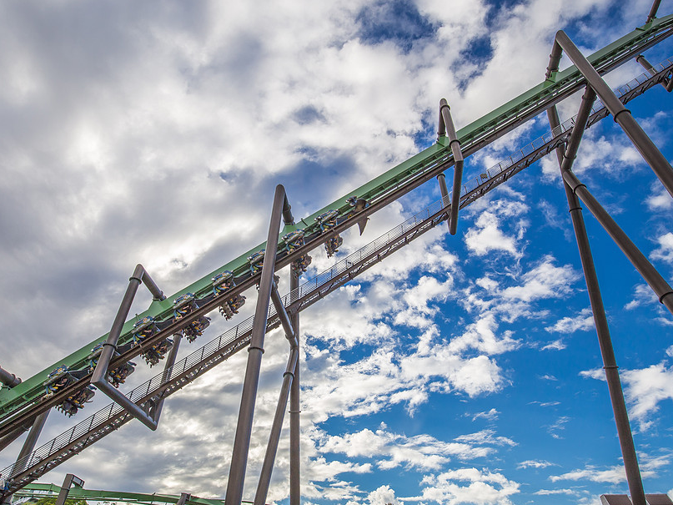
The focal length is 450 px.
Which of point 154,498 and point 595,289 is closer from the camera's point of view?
point 595,289

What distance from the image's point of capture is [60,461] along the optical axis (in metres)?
15.4

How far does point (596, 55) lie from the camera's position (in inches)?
709

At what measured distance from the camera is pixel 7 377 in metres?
15.9

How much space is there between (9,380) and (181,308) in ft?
22.7

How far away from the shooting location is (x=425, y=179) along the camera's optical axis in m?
17.7

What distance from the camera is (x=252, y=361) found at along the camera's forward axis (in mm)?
11270

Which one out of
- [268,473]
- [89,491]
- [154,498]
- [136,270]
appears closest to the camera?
[268,473]

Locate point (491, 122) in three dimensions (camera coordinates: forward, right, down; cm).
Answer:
(1732, 570, -482)

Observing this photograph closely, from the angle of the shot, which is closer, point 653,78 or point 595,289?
point 595,289

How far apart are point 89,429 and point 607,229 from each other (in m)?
18.0

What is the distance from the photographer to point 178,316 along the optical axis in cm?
1632

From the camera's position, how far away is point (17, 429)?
16361 millimetres

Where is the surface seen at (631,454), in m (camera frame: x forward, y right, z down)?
(12.89, 8.06, 5.55)

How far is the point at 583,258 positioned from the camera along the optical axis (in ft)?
51.1

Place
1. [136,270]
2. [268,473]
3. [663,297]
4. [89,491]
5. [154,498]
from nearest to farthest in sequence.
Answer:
[663,297]
[268,473]
[136,270]
[154,498]
[89,491]

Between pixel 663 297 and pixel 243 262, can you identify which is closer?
pixel 663 297

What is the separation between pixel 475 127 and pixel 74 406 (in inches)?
709

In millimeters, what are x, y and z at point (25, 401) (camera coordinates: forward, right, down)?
(15505, -11194, 5368)

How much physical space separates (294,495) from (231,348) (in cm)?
534

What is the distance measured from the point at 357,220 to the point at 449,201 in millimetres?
3744

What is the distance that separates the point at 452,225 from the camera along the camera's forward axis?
17729 millimetres

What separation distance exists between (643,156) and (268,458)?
13.2m
